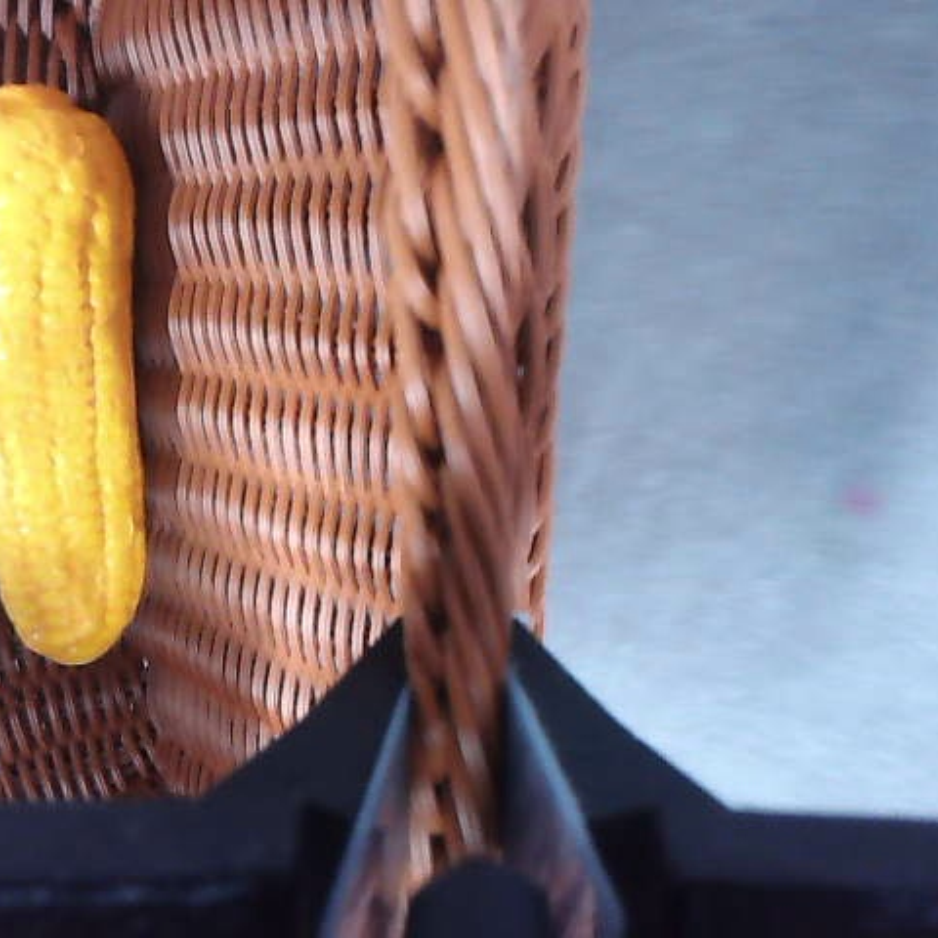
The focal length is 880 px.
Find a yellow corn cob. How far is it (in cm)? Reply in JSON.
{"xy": [40, 362], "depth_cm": 20.7}
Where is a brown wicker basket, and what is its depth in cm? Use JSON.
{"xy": [276, 389], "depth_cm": 19.4}
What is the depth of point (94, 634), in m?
0.23
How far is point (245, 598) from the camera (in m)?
0.21
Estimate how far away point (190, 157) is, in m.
0.20
